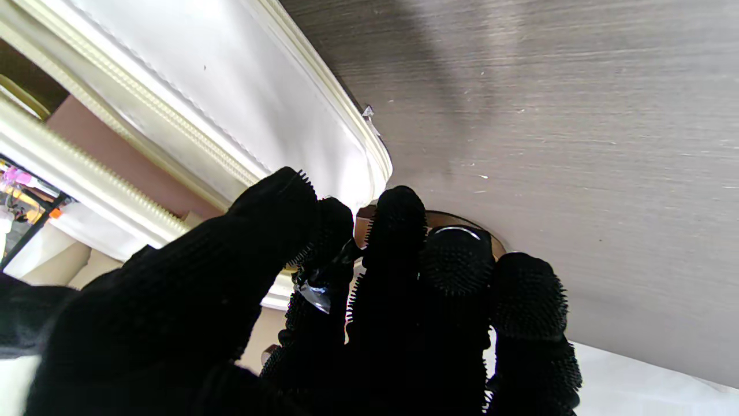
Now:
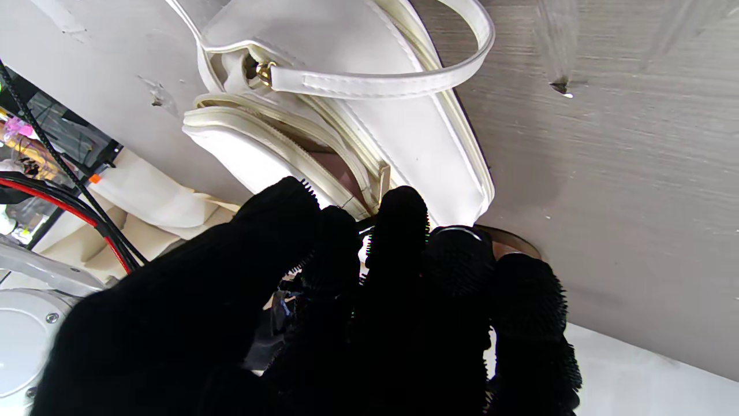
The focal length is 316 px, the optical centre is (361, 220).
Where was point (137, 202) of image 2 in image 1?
[103, 237]
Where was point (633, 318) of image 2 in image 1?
[655, 330]
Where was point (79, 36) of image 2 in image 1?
out of view
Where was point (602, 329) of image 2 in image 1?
[619, 349]
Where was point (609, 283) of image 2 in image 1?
[607, 279]
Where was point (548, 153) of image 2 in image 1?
[435, 47]
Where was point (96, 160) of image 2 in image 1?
[59, 195]
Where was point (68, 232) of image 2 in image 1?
[25, 272]
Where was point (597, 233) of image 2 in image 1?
[562, 193]
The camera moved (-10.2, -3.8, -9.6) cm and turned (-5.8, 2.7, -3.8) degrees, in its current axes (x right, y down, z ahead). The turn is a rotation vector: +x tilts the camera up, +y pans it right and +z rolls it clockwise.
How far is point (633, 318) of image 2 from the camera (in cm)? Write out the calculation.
Same point in image 1: (655, 330)
Lens distortion: small
With the camera's turn undone = (655, 330) rotated by (5.8, -2.7, 3.8) degrees = (614, 309)
Shift in x = 614 - 633 = -19 px
Pixels from centre = 614 - 361 = 253 px
Depth = (focal length × move right - pixels from centre × move ahead) / shift = (316 × (-10.2) - 253 × (-9.6)) / (-19) = (-3223.2 - (-2428.8)) / (-19) = -794.4 / (-19) = 41.8 cm
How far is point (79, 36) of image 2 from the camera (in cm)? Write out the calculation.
Same point in image 1: out of view, so can't triangulate
Estimated depth ≈ 38.4 cm
